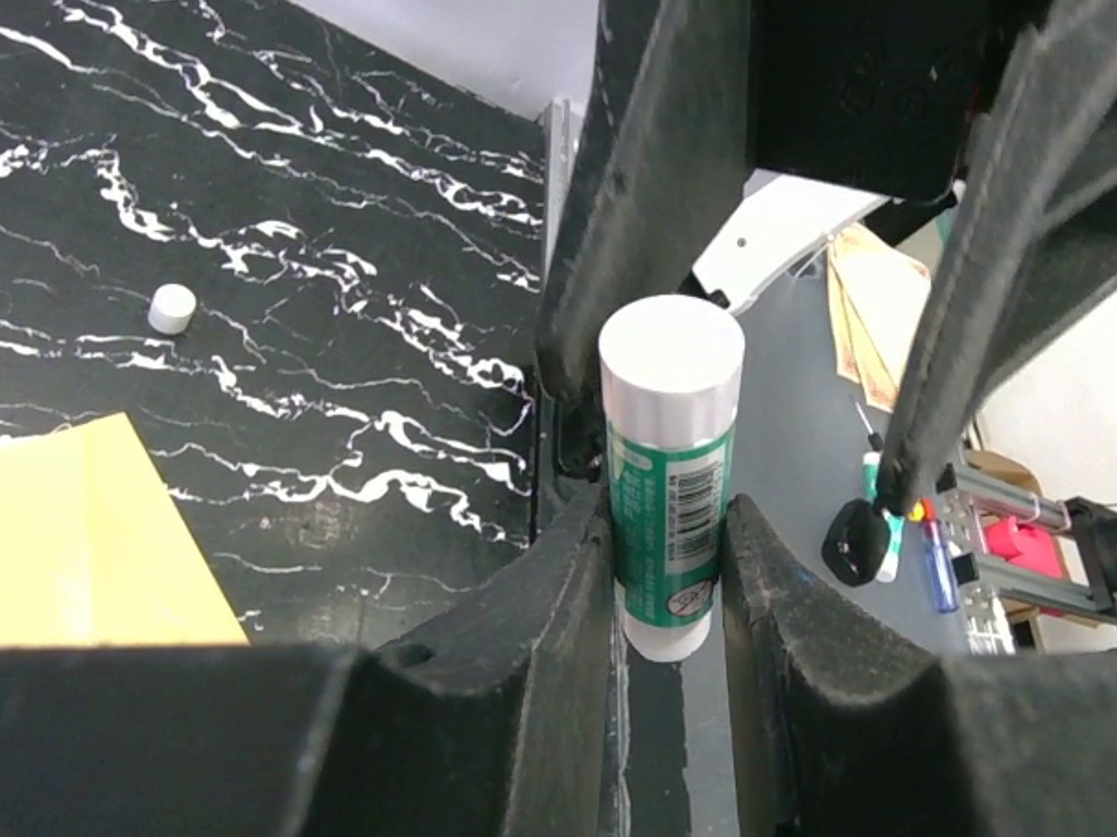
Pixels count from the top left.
1. What's the actual width across the small glue stick at (673, 343), in mm? No need to be exact. Tell me briefly.
Approximately 18 mm.
2. Could you work out the distance between the small glue stick at (673, 343) and the small white cap at (174, 301), in mm? No need to be exact. Tell me briefly.
It comes to 433 mm.
3. What's the range from the camera to the small glue stick at (673, 343), in mm? No need to be exact. Tell me briefly.
That's 108 mm.
4. What's the distance from my viewpoint to the small white cap at (174, 301), in mm? No need to be exact. Tell me briefly.
436 mm or so.
